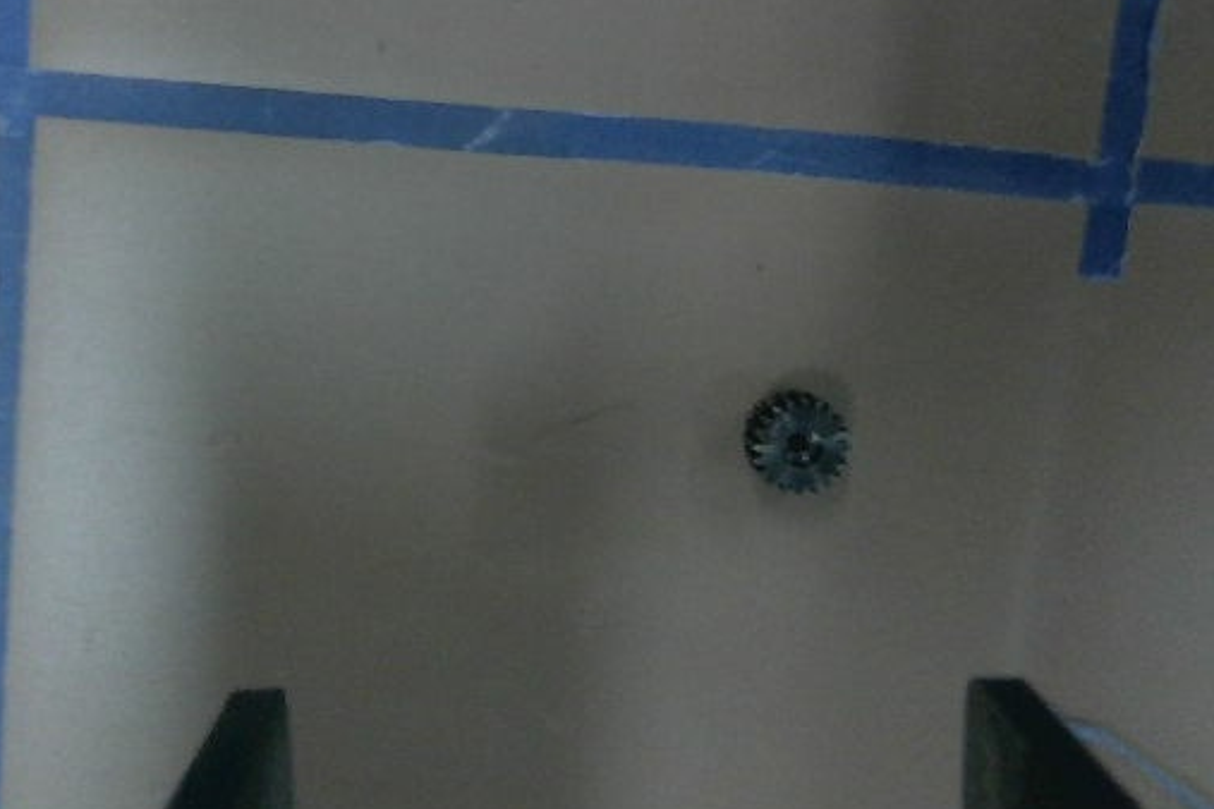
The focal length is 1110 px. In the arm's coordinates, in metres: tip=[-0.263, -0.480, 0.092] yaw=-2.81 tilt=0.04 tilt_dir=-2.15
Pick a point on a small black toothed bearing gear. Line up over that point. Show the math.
Small black toothed bearing gear: pixel (796, 432)
Going straight down, the gripper lands at: (577, 527)
Error right in the image ≈ 0.049 m
Error up in the image ≈ 0.021 m
Image right, in the arm's axes = (cos(yaw), sin(yaw)) = (cos(-2.81), sin(-2.81)) = (-0.946, -0.326)
Image up, in the arm's axes = (-sin(yaw), cos(yaw)) = (0.326, -0.946)
Move = error right × image right + error up × image up = 0.049 × (-0.946, -0.326) + 0.021 × (0.326, -0.946) = (-0.040, -0.036) m
Goal = tip + move = (-0.263, -0.480) + (-0.040, -0.036) = (-0.303, -0.516) m
Distance to move = √((-0.040)² + (-0.036)²) = 0.054 m
Lined up already (within 0.02 m)? 0.054 ≥ 0.02, so no
